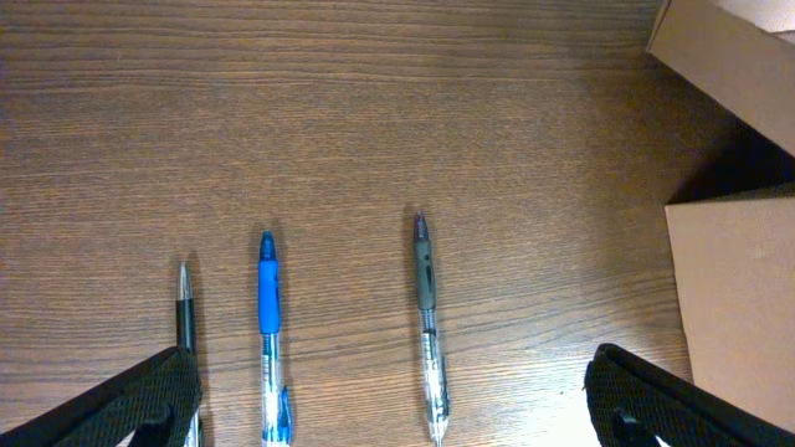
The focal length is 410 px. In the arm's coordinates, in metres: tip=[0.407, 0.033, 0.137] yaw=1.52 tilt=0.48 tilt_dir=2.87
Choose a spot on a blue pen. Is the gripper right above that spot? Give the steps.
Blue pen: pixel (277, 424)
Where the gripper would land: (369, 282)
Gap right in the image ~ -0.052 m
Gap up in the image ~ -0.081 m
Image right, in the arm's axes = (cos(yaw), sin(yaw)) = (cos(1.52), sin(1.52)) = (0.051, 0.999)
Image up, in the arm's axes = (-sin(yaw), cos(yaw)) = (-0.999, 0.051)
Move = gap right * image right + gap up * image up = -0.052 * (0.051, 0.999) + (-0.081) * (-0.999, 0.051) = (0.078, -0.056) m
Goal = tip + move = (0.407, 0.033) + (0.078, -0.056) = (0.485, -0.023) m
Distance to move = sqrt(0.078**2 + (-0.056)**2) = 0.096 m
Lined up (within 0.02 m)? 0.096 >= 0.02, so no
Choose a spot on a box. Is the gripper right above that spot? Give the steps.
Box: pixel (722, 39)
Where the gripper would land: (369, 282)
Gap right in the image ~ 0.175 m
Gap up in the image ~ 0.131 m
Image right, in the arm's axes = (cos(yaw), sin(yaw)) = (cos(1.52), sin(1.52)) = (0.051, 0.999)
Image up, in the arm's axes = (-sin(yaw), cos(yaw)) = (-0.999, 0.051)
Move = gap right * image right + gap up * image up = 0.175 * (0.051, 0.999) + 0.131 * (-0.999, 0.051) = (-0.122, 0.182) m
Goal = tip + move = (0.407, 0.033) + (-0.122, 0.182) = (0.285, 0.215) m
Distance to move = sqrt((-0.122)**2 + 0.182**2) = 0.219 m
Lined up (within 0.02 m)? 0.219 >= 0.02, so no
